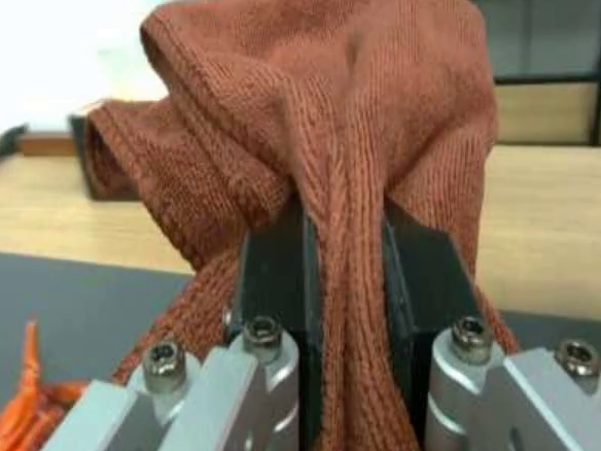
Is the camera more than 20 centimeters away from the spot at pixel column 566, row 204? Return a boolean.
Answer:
true
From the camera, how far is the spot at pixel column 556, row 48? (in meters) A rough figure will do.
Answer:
about 2.36 meters
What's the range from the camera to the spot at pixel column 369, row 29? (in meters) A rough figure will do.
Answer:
about 0.17 meters
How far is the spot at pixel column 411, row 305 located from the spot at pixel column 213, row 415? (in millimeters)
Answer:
about 43 millimeters
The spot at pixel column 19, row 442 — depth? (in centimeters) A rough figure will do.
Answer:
about 31 centimeters
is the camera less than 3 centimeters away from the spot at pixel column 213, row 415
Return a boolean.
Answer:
false
